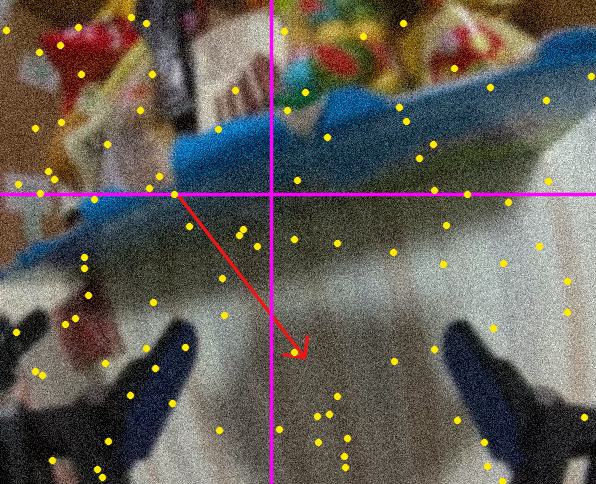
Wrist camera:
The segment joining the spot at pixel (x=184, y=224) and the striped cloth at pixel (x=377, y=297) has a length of 0.10 m.
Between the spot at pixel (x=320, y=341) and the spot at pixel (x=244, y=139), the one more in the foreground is the spot at pixel (x=244, y=139).
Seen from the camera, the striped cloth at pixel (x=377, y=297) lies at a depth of 0.18 m.
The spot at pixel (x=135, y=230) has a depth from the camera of 0.11 m.
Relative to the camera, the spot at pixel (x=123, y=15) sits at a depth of 0.19 m.
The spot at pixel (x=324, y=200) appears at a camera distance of 0.16 m.
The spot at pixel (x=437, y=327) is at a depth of 0.17 m.
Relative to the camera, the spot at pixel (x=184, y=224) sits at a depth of 0.13 m.
